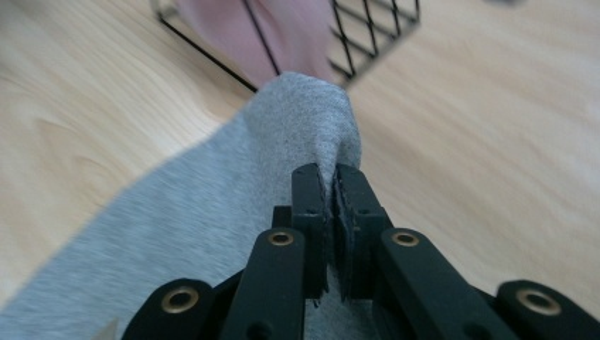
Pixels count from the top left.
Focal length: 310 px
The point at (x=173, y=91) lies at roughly 253 mm from the camera.
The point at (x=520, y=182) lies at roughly 205 mm from the camera.
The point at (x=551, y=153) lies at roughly 214 mm from the camera.
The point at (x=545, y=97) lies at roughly 238 mm from the camera.
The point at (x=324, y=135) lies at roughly 116 mm from the camera.
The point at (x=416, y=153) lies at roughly 218 mm from the camera.
